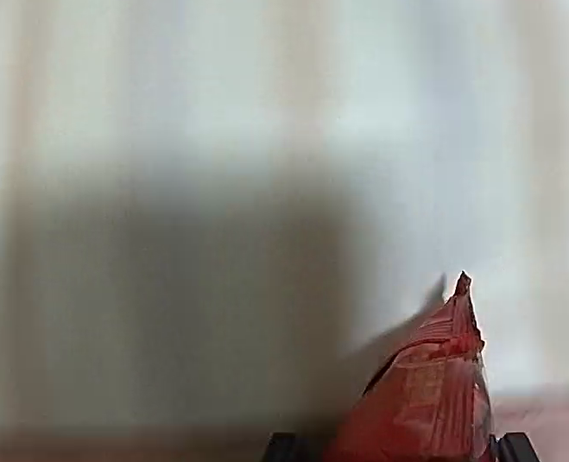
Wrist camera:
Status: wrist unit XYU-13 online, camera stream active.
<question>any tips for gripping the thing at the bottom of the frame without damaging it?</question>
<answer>Squeeze gently and evenly so the thin wrapper doesn't crush or tear.</answer>
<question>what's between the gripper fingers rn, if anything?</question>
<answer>a shiny red packet</answer>
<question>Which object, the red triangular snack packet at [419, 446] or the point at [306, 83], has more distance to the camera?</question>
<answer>point at [306, 83]</answer>
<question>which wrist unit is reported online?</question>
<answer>unit XYU-13</answer>
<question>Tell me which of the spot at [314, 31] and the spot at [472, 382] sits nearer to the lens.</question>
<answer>spot at [472, 382]</answer>
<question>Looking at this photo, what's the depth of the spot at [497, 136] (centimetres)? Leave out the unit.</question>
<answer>11.9</answer>
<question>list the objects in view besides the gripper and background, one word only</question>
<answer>packet</answer>
